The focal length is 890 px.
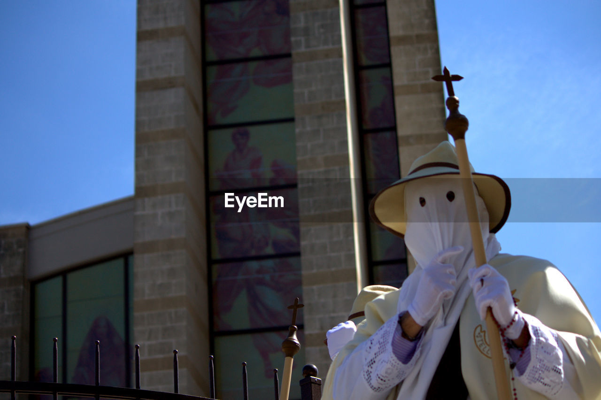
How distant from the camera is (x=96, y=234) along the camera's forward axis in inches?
620

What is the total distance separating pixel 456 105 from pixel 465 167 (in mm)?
288

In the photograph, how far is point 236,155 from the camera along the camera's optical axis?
15297 mm

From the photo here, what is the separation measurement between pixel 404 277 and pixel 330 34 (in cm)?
412

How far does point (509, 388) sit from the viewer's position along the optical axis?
3.19 meters

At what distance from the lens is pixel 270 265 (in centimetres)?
1466

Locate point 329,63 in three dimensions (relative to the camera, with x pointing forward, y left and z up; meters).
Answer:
(14.35, -0.47, 2.21)

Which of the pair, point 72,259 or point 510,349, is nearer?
point 510,349

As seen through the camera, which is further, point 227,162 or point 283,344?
point 227,162

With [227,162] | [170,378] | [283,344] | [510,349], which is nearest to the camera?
[510,349]

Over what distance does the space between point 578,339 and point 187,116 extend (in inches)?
453

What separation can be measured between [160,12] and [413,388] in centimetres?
1220

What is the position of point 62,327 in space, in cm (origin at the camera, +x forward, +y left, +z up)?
(1550, 416, -224)

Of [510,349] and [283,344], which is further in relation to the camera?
[283,344]

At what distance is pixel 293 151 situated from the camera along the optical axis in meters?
15.1

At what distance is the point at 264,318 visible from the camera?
14.4 metres

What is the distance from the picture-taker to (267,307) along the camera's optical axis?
14414 mm

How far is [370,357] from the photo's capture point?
3.58 m

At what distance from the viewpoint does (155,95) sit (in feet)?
46.9

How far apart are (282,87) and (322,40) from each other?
1.43 m

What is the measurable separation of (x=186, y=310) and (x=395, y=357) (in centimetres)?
1000

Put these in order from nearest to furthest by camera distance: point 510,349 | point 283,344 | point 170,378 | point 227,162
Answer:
point 510,349 → point 283,344 → point 170,378 → point 227,162

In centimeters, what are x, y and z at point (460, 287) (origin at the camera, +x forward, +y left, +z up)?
(371, -67, -36)
